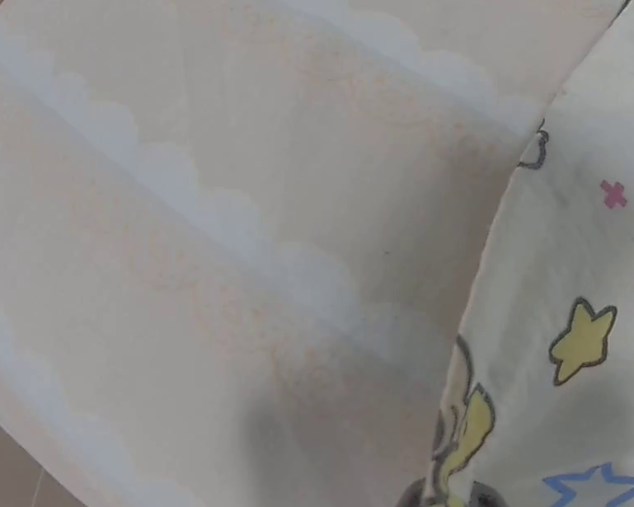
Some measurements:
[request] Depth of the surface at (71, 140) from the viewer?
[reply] Depth: 15.0 cm.
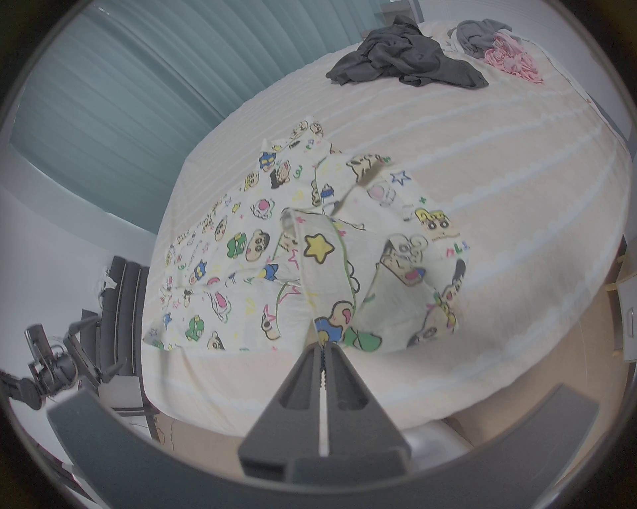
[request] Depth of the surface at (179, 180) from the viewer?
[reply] Depth: 76.7 cm.
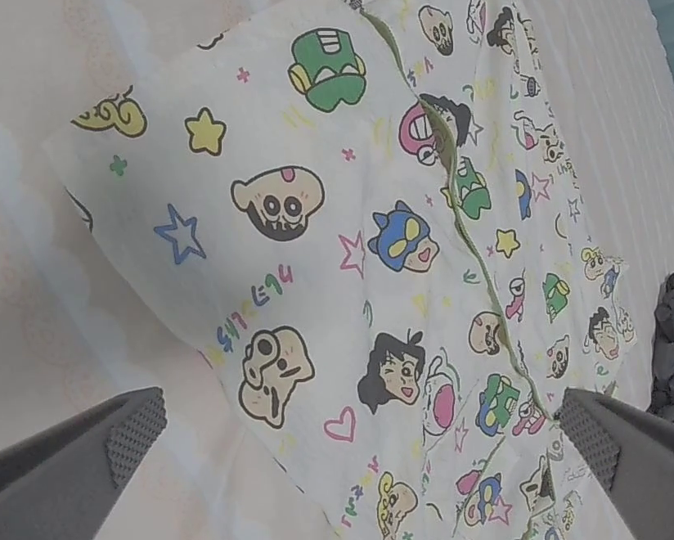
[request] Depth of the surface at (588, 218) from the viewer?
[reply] Depth: 46.7 cm.
